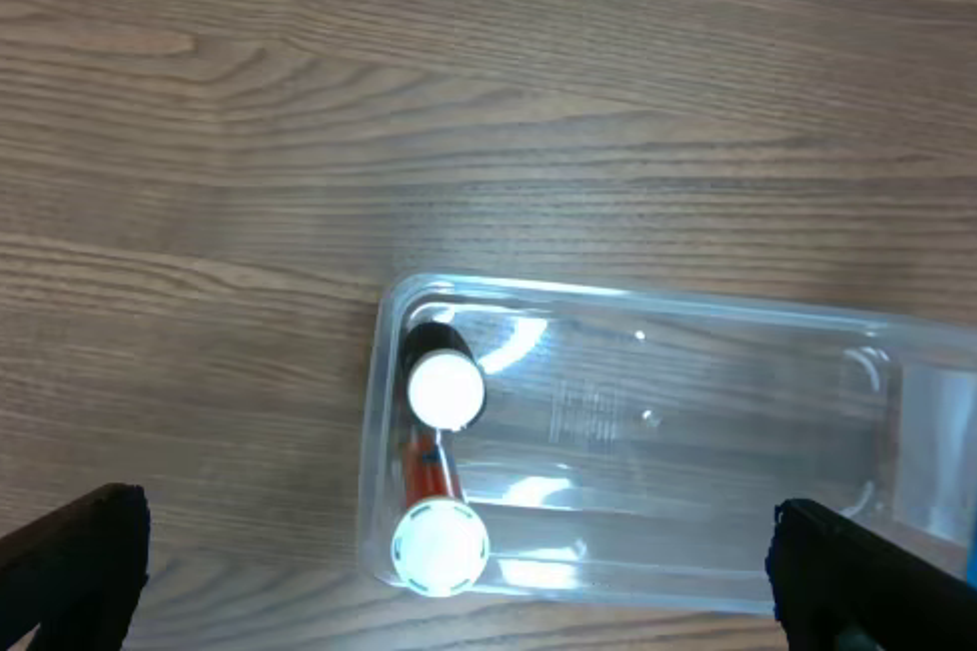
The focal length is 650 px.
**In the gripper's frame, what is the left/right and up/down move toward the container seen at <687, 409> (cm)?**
right 13.4 cm, down 15.6 cm

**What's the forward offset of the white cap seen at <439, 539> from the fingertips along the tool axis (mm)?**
60 mm

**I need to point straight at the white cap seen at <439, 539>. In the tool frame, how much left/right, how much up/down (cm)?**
left 0.4 cm, down 6.8 cm

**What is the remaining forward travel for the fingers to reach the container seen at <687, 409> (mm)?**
240 mm

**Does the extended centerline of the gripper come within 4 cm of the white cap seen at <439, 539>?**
no

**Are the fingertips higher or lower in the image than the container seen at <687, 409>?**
lower

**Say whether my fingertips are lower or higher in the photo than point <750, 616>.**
higher

